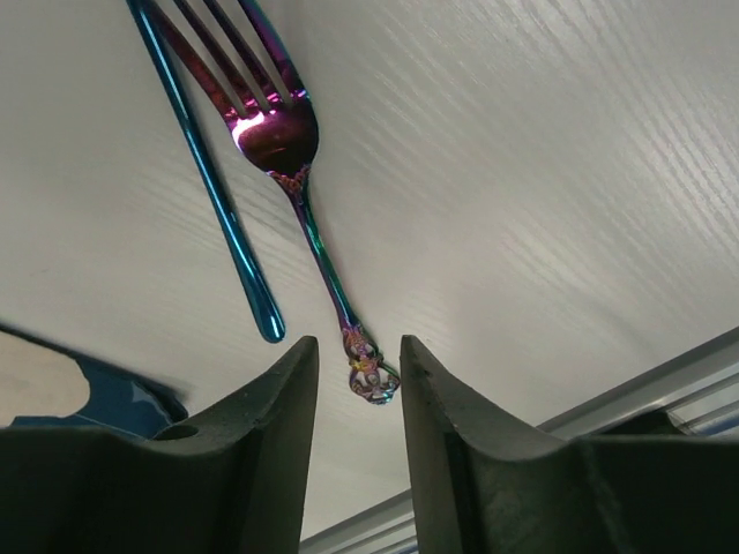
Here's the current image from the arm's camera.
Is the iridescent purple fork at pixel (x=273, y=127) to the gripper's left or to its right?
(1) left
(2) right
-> 1
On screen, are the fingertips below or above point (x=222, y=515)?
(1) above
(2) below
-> 1
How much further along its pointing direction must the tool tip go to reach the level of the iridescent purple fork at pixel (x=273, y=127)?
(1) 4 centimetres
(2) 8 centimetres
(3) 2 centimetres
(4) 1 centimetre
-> 1
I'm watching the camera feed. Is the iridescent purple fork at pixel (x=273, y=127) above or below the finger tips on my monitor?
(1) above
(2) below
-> 1
